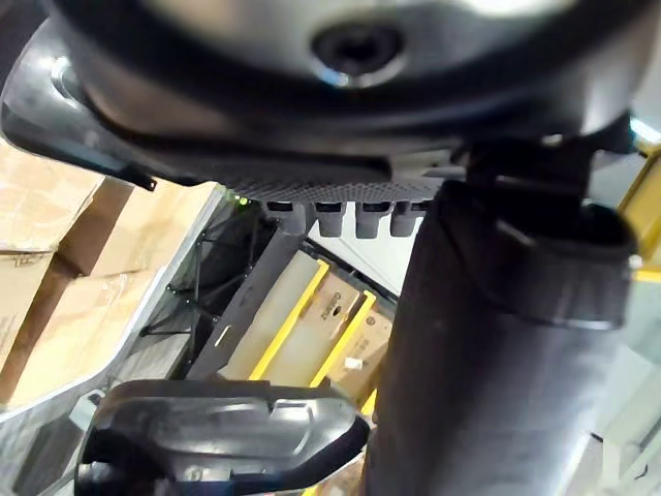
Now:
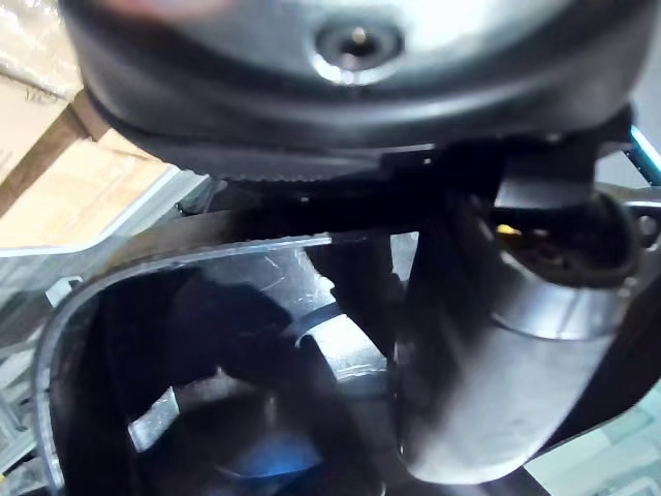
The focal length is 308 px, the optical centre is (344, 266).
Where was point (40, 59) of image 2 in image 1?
[19, 228]
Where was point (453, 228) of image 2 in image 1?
on the gripper
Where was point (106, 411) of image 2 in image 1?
out of view
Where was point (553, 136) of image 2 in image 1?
on the gripper
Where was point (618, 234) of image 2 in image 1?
on the gripper
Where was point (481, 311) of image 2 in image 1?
on the gripper
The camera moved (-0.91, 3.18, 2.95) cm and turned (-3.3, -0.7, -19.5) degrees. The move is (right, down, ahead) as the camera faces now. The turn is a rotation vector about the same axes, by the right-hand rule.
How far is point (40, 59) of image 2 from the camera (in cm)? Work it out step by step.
Match in image 1: (19, 228)
Lens distortion: too large to triangulate
Depth by eye ≈ 29.2 cm
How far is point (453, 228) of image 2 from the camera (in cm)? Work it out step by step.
Match in image 1: it moves with the camera, so can't triangulate
Depth by eye ≈ 6.5 cm
